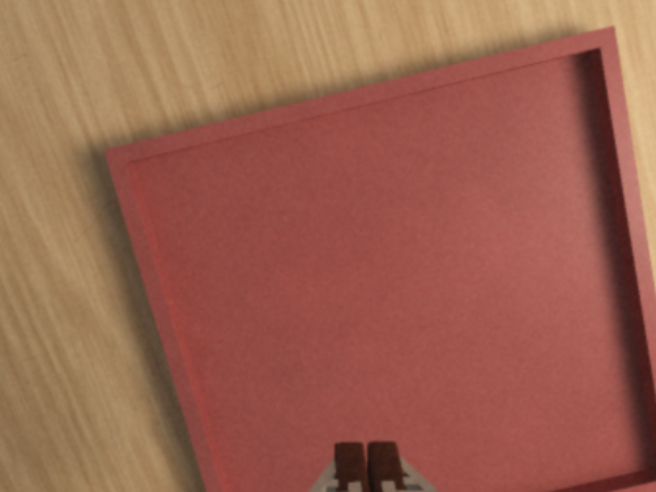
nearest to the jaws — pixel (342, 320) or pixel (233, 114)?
The closer one is pixel (342, 320).
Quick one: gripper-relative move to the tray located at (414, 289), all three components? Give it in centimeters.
That's 2.4 cm right, 2.5 cm up and 8.1 cm forward.
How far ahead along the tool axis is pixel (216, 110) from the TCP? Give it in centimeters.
That'd be 8.7 cm.
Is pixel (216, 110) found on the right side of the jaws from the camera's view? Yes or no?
No
